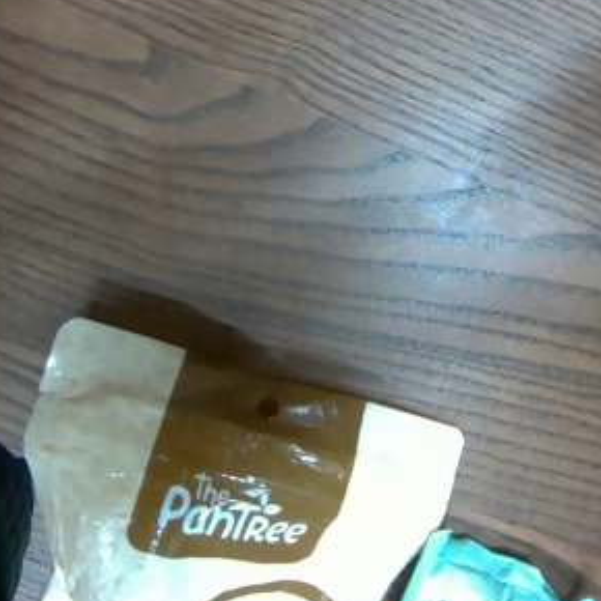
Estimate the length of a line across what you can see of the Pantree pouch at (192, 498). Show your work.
Actual size ≈ 14.3 cm
Endpoints: (25, 450), (407, 561)
Apparent size = √((407 - 25)² + (561 - 450)²) = 398 px
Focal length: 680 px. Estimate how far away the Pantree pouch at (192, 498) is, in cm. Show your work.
Depth = focal length · actual size / apparent size = 680 · 14.3 / 398 = 24.4 cm
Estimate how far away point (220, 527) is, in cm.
22.5
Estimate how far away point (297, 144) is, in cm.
24.9
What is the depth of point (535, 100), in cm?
25.3
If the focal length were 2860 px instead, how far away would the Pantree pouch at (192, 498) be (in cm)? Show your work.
Depth = focal length · actual size / apparent size = 2860 · 14.3 / 398 = 102.8 cm
